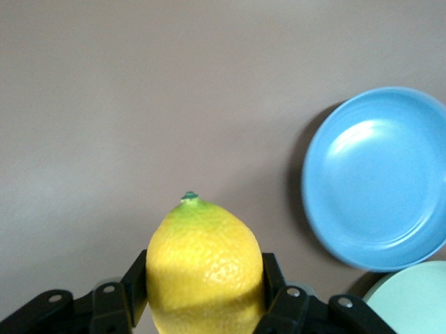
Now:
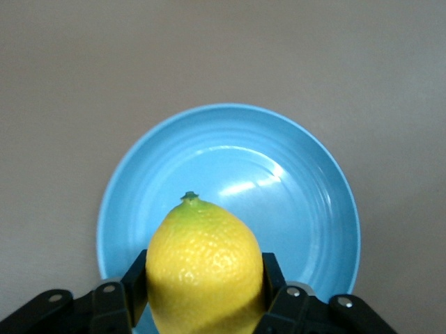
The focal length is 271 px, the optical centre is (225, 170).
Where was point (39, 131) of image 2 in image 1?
[252, 88]
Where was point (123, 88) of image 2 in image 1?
[313, 58]
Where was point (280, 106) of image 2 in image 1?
[428, 87]
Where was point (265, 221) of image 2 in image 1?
[403, 177]
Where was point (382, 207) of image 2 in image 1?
out of view
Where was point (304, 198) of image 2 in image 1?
[435, 165]
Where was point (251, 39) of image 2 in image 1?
[417, 20]
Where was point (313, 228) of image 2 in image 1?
[436, 187]
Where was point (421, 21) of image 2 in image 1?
out of view
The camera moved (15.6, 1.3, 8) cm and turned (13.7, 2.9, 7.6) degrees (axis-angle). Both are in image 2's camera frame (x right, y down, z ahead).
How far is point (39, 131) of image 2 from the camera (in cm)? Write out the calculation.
Match in image 1: (252, 88)
Lens distortion: small
Corrected for the turn = (252, 88) rotated by (-13.7, -2.9, -7.6) degrees = (231, 153)
Shift in x = 231 - 39 = 192 px
Pixels from centre = 231 - 225 = 6 px
Depth = (focal length * move right - pixels from centre * move ahead) / shift = (271 * 15.6 - 6 * 8) / 192 = (4227.6 - 48) / 192 = 4179.6 / 192 = 21.8 cm
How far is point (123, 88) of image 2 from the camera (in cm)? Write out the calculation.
Match in image 1: (313, 58)
Lens distortion: small
Corrected for the turn = (313, 58) rotated by (-13.7, -2.9, -7.6) degrees = (282, 120)
Shift in x = 282 - 123 = 159 px
Pixels from centre = 282 - 225 = 57 px
Depth = (focal length * move right - pixels from centre * move ahead) / shift = (271 * 15.6 - 57 * 8) / 159 = (4227.6 - 456) / 159 = 3771.6 / 159 = 23.7 cm
